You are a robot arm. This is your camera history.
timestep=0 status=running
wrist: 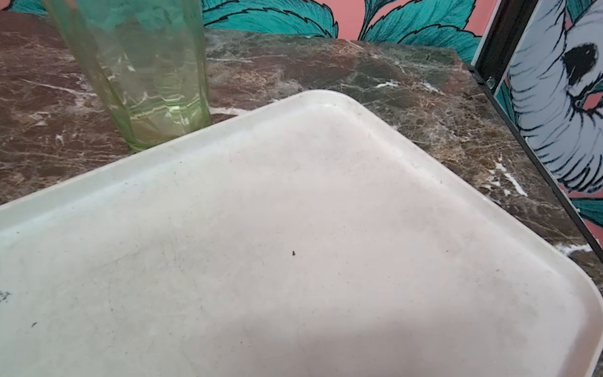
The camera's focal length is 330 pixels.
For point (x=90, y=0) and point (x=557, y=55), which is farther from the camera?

Point (x=557, y=55).

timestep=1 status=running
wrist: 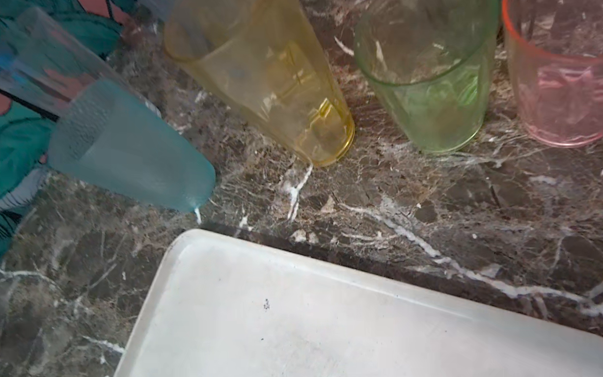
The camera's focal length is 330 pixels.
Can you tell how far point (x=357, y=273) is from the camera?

0.234 m.

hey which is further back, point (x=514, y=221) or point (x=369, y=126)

Point (x=369, y=126).

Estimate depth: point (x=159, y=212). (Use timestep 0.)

0.226 m.

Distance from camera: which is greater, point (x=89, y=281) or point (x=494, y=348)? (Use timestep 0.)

Point (x=89, y=281).

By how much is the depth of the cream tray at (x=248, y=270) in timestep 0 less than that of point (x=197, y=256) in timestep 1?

0.145 m.

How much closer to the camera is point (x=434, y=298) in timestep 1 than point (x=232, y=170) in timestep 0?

0.053 m.

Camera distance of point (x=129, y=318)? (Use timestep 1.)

0.364 m.

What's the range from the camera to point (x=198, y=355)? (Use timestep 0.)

0.166 m.

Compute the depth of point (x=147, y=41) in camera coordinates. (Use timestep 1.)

0.597 m.

